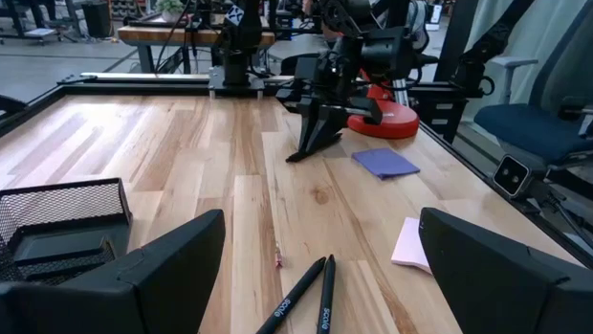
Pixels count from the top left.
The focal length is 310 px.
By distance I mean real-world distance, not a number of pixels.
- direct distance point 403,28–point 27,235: 52 cm
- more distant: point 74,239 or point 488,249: point 74,239
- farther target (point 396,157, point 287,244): point 396,157
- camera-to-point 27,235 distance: 32 cm
